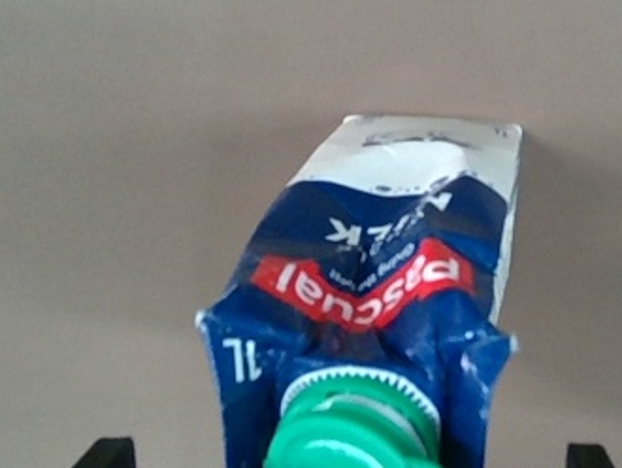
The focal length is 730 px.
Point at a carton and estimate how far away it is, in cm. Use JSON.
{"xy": [376, 363], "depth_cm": 13.0}
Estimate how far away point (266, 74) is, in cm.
30.4
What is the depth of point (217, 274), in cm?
33.6
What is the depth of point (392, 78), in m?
0.298
